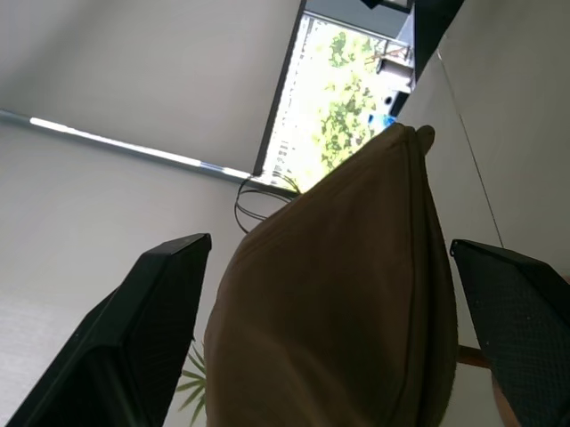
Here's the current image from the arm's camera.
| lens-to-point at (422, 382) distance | 9.0 cm |
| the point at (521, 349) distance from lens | 7.3 cm |
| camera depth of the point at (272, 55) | 124.4 cm |
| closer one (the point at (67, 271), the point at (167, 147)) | the point at (67, 271) |
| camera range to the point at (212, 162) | 107.0 cm |
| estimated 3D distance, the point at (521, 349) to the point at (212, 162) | 105.1 cm |
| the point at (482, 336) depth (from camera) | 8.6 cm |
